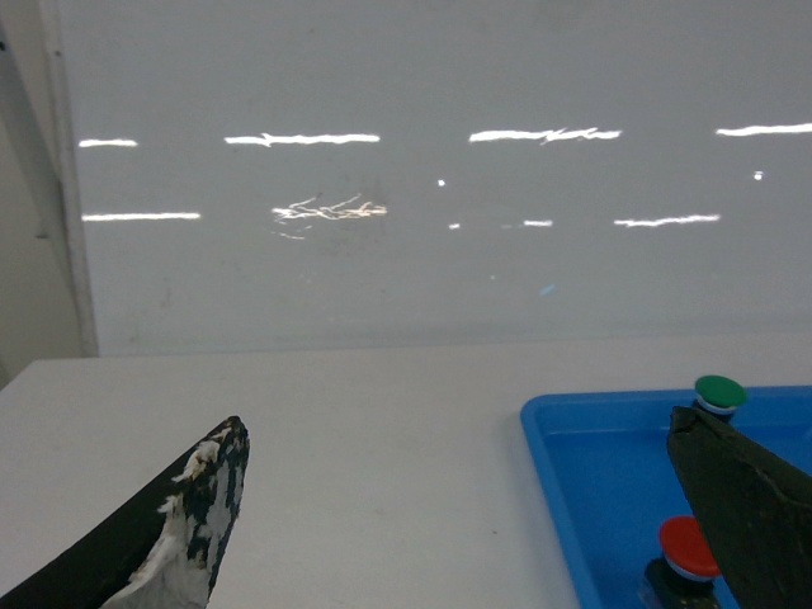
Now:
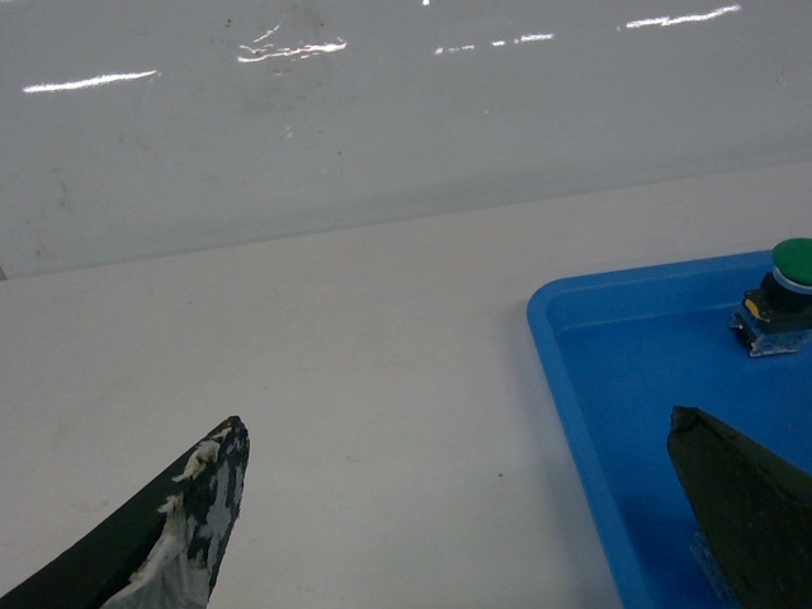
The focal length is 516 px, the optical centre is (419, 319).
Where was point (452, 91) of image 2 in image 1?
[472, 255]
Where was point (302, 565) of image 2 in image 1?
[337, 585]
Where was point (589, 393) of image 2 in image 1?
[566, 480]
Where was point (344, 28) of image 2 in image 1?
[400, 205]
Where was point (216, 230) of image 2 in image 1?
[275, 337]
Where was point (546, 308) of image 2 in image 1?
[535, 415]
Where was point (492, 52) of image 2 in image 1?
[502, 232]
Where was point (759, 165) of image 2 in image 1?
[704, 333]
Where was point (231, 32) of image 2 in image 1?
[320, 199]
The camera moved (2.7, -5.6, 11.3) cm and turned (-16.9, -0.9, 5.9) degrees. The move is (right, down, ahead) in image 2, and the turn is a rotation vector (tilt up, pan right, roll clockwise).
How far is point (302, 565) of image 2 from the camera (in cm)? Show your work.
In image 1: (337, 585)
Lens distortion: small
Without the rotation = (337, 585) rotated by (16.9, 0.9, -5.9) degrees = (371, 419)
Parallax in y = 419 - 565 = -146 px
Pixels from centre = 419 - 319 = 100 px
Depth = (focal length · move down - pixels from centre · move ahead) / parallax = (516 · (-5.6) - 100 · 11.3) / (-146) = (-2889.6 - 1130) / (-146) = -4019.6 / (-146) = 27.5 cm
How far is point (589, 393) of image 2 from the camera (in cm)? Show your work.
In image 1: (566, 480)
Lens distortion: small
Without the rotation = (566, 480) rotated by (16.9, 0.9, -5.9) degrees = (576, 308)
Parallax in y = 308 - 393 = -85 px
Pixels from centre = 308 - 319 = -11 px
Depth = (focal length · move down - pixels from centre · move ahead) / parallax = (516 · (-5.6) - (-11) · 11.3) / (-85) = (-2889.6 - (-124.3)) / (-85) = -2765.3 / (-85) = 32.5 cm
